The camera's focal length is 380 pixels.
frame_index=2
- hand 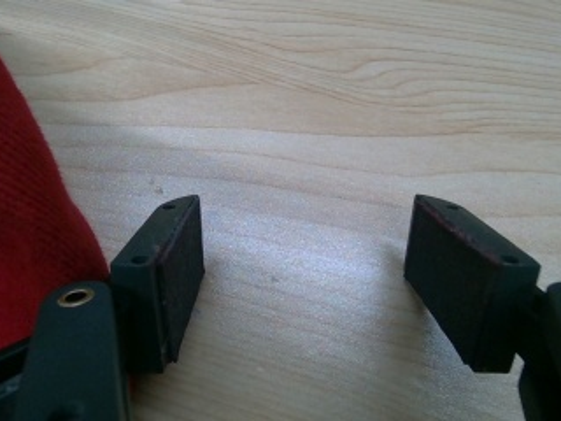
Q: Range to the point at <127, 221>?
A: 0.117 meters.
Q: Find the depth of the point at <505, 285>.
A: 0.065 meters.
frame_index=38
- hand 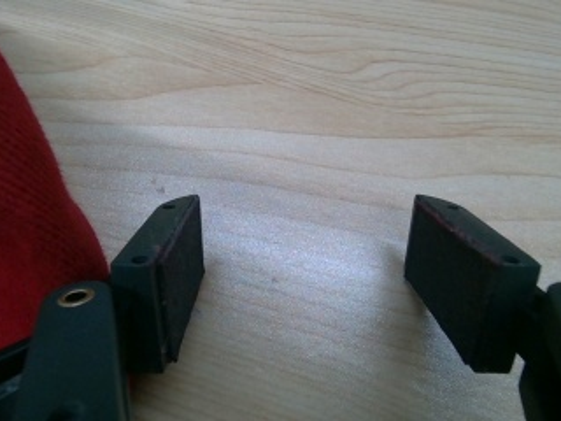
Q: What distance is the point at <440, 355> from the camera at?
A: 0.099 meters.
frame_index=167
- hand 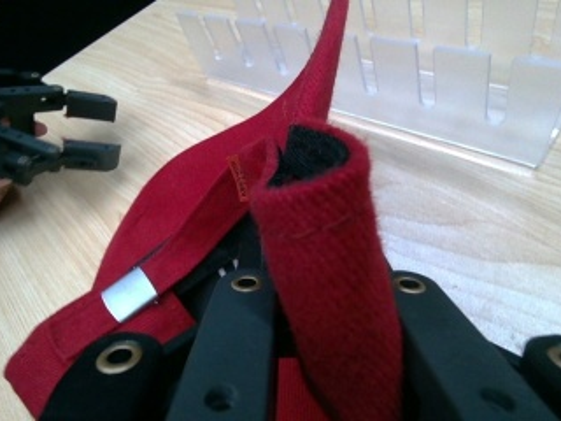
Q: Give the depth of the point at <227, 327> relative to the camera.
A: 0.068 meters.
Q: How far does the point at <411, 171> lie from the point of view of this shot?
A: 0.240 meters.
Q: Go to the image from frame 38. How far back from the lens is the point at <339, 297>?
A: 0.107 meters.
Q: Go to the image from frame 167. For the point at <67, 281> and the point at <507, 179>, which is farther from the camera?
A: The point at <67, 281>.
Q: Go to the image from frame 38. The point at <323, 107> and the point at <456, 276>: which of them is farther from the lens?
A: The point at <323, 107>.
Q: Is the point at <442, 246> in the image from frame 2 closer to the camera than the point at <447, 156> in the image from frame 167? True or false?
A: True.
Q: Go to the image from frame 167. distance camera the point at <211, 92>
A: 0.357 meters.
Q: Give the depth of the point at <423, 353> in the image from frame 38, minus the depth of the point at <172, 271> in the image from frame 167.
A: -0.090 meters.
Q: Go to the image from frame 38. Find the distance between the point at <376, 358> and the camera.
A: 0.099 meters.
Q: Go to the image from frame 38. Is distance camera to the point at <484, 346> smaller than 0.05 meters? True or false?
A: False.
